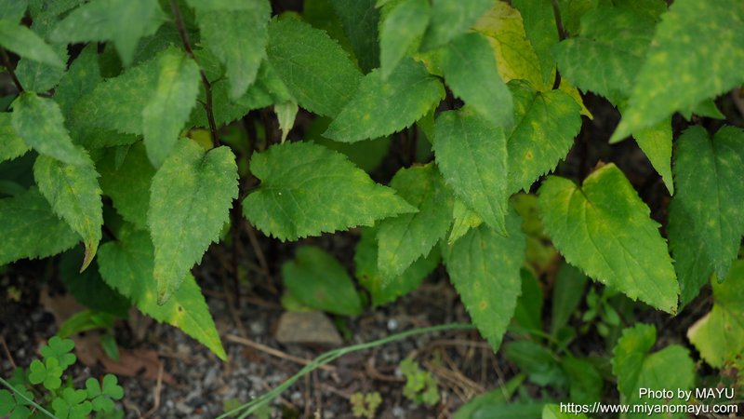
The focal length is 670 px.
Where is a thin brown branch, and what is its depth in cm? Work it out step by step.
Pixel: (274, 351)
Opposite edges: (226, 336), (335, 370)
Size in pixels = √((335 − 226)² + (370 − 336)²) = 114 px
Real size ≈ 7.2 cm
Distance from the camera = focal length × real size / size in pixels = 670 × 7.2 / 114 = 42.3 cm
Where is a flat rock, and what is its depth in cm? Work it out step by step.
Pixel: (307, 329)
Opposite edges: (277, 326), (340, 335)
Size in pixels = √((340 − 277)² + (335 − 326)²) = 64 px
Real size ≈ 4.1 cm
Distance from the camera = focal length × real size / size in pixels = 670 × 4.1 / 64 = 42.9 cm
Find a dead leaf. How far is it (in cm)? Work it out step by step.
Pixel: (94, 347)
Opposite edges: (39, 300), (174, 385)
Size in pixels = √((174 − 39)² + (385 − 300)²) = 160 px
Real size ≈ 9.6 cm
Distance from the camera = focal length × real size / size in pixels = 670 × 9.6 / 160 = 40.2 cm
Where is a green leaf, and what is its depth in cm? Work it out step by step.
Pixel: (313, 193)
Opposite edges: (248, 195), (414, 208)
Size in pixels = √((414 − 248)² + (208 − 195)²) = 167 px
Real size ≈ 8.1 cm
Distance from the camera = focal length × real size / size in pixels = 670 × 8.1 / 167 = 32.5 cm
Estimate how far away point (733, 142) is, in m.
0.33
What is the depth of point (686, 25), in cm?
25.9
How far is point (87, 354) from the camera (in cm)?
39.7
